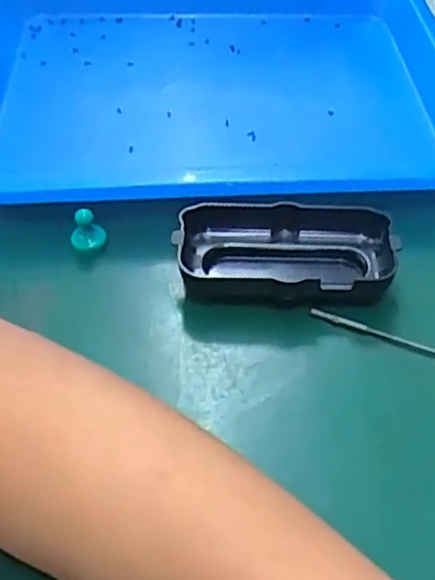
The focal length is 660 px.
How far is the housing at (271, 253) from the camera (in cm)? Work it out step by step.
Edge pixels: (177, 253), (396, 253)
Real span ≈ 11.4 cm
Apparent span = 396 - 177 = 219 px
Depth = focal length · real span / apparent span = 660 · 11.4 / 219 = 34.4 cm
